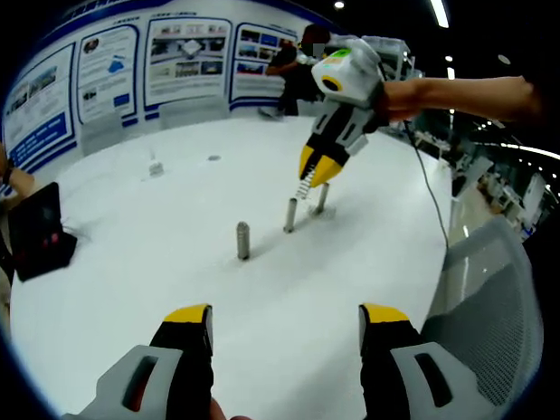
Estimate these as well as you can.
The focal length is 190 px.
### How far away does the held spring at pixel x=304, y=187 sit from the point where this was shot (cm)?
26

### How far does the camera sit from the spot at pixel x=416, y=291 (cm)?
22

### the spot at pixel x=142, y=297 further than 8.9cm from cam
Yes.

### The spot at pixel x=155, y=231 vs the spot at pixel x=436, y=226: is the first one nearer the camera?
Yes.

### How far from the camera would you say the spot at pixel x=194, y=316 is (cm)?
8

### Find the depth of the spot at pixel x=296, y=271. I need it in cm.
24

